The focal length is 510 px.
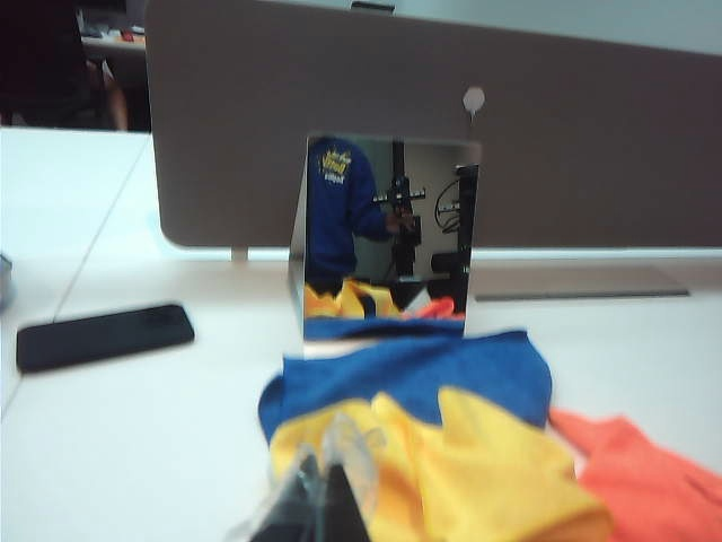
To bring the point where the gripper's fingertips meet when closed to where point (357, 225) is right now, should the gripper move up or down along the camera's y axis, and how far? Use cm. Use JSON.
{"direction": "up", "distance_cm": 9.0}

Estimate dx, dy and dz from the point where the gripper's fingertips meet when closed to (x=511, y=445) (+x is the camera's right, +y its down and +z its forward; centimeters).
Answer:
(11.3, 8.9, 28.3)

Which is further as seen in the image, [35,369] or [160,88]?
[160,88]

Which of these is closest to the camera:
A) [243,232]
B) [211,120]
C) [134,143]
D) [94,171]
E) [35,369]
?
[35,369]

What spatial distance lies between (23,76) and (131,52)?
1.664ft

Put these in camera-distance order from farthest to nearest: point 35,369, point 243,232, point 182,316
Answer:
1. point 243,232
2. point 182,316
3. point 35,369

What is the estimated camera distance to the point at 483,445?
14.67 inches

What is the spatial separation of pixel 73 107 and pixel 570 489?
2.80 metres

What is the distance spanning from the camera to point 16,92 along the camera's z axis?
93.23 inches

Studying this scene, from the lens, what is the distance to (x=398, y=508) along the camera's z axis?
371mm

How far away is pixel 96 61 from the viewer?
256.2 cm

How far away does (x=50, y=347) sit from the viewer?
502 mm

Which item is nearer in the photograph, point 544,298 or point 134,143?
point 544,298

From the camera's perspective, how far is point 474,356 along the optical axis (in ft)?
1.88

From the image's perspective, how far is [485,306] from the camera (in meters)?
0.69

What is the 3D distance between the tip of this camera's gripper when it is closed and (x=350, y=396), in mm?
391

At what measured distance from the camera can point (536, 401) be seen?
1.645 feet

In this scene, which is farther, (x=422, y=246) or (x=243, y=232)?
(x=243, y=232)

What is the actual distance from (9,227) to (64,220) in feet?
0.23

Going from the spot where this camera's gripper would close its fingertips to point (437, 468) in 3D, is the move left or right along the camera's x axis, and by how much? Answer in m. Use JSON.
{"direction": "right", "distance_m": 0.057}

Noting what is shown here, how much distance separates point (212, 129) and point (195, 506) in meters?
0.44

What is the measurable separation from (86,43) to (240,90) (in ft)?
8.04

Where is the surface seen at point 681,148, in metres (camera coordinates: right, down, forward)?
(0.493, -0.196, 0.816)

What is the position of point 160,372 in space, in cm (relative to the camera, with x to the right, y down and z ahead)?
(-20.6, 9.8, 50.4)

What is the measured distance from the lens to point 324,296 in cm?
58.3

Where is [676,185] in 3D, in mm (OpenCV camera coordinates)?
(504, -143, 850)

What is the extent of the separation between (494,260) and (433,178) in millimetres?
306
